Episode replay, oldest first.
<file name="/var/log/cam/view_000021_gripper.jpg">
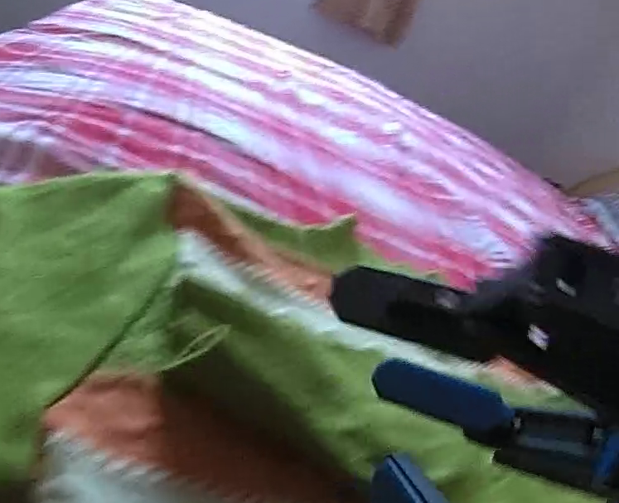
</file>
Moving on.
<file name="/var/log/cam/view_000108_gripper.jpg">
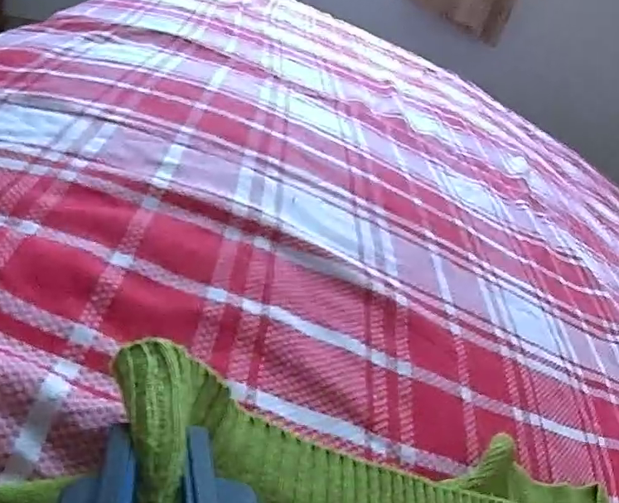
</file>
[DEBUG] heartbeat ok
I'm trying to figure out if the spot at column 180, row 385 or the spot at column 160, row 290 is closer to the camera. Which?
The spot at column 180, row 385.

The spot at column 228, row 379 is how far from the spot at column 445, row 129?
0.52 metres.

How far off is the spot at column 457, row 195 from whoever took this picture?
0.42 metres.

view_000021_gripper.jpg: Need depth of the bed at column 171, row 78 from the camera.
0.49 metres.

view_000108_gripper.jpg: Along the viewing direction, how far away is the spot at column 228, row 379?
0.16 metres.

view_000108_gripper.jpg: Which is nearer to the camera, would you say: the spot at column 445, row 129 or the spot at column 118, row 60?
The spot at column 118, row 60.

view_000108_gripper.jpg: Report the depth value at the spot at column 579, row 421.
0.26 metres.

